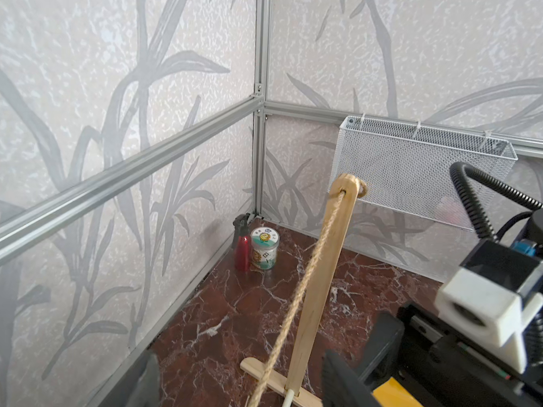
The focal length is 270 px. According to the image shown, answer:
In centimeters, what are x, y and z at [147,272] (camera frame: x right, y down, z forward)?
(-28.3, 14.7, 57.9)

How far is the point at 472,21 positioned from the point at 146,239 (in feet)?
2.63

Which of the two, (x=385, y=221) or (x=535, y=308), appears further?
(x=385, y=221)

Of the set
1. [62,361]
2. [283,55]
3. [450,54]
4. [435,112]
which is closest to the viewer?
[62,361]

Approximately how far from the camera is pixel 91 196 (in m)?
0.37

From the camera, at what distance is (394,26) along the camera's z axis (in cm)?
66.5

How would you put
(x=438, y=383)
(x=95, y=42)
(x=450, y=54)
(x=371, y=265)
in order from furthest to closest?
(x=371, y=265)
(x=450, y=54)
(x=95, y=42)
(x=438, y=383)

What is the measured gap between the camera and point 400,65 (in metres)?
0.69

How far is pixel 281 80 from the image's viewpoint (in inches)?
32.07

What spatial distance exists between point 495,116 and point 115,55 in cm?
78.7

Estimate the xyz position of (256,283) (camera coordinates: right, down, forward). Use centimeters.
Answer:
(-4.7, 21.2, 75.5)

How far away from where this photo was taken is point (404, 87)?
71.2 cm

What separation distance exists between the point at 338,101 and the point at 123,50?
0.56 meters

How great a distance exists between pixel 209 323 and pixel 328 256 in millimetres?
438

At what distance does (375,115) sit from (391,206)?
23.6cm

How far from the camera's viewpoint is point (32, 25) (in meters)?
0.29

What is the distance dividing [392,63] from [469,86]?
16.9 centimetres

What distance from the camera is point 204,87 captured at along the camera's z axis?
0.61 metres

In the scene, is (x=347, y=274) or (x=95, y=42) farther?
(x=347, y=274)

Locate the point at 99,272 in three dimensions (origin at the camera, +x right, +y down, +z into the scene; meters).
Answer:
(-0.317, 0.118, 0.456)

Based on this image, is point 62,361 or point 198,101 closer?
point 62,361

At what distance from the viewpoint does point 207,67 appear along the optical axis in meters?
0.60

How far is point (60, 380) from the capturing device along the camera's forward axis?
0.43 m
